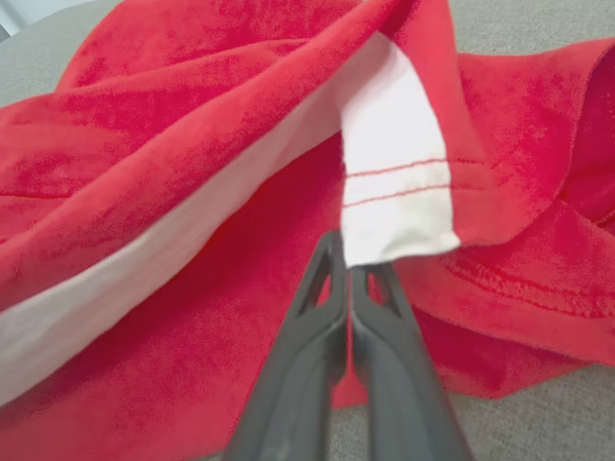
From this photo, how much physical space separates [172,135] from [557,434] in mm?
118

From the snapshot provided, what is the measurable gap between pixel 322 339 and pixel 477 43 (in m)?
0.20

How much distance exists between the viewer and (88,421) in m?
0.15

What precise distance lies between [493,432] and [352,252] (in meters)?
0.06

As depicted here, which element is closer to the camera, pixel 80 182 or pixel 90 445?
pixel 90 445

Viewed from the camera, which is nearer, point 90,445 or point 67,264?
point 67,264

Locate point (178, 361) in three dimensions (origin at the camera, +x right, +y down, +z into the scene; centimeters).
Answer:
(-3.9, 4.0, 15.0)

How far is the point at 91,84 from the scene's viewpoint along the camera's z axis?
0.654 feet

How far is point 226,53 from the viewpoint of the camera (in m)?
0.18

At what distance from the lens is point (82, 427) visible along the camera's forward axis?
5.92 inches

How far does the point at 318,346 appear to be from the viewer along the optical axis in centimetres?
7.5

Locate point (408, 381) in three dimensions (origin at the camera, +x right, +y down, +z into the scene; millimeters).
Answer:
(14, 21, 65)

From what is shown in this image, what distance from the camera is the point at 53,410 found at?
0.502 feet

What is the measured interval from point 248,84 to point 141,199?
0.04m

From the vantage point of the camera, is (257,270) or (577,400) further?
(257,270)

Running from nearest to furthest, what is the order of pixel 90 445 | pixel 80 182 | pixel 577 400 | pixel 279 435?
pixel 279 435 < pixel 577 400 < pixel 90 445 < pixel 80 182

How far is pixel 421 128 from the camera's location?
10.2 cm

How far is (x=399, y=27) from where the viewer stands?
11.6 cm

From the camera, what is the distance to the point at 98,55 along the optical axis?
0.20 metres

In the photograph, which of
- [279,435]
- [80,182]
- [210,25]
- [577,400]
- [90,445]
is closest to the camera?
[279,435]

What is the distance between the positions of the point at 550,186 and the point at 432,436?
80mm

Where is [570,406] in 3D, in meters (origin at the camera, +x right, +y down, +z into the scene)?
(0.065, 0.044, 0.108)
